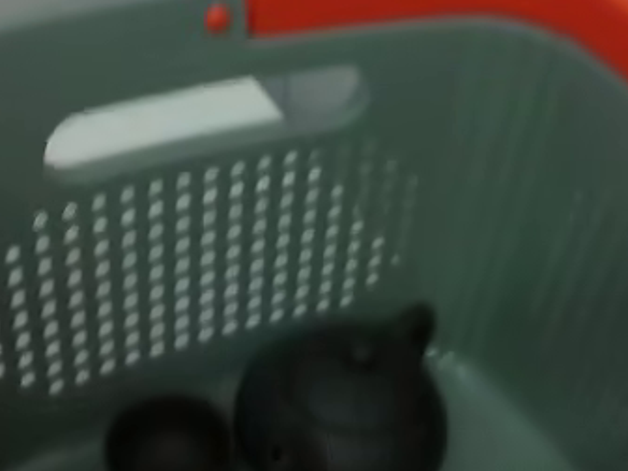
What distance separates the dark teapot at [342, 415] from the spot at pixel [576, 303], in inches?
3.8 in.
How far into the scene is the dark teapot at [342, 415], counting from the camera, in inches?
15.8 in.
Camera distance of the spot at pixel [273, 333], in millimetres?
453 mm.
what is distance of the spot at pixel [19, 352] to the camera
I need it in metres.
0.392 m.
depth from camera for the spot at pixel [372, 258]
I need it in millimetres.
449 mm.
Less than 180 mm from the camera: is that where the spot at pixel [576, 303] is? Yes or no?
No.
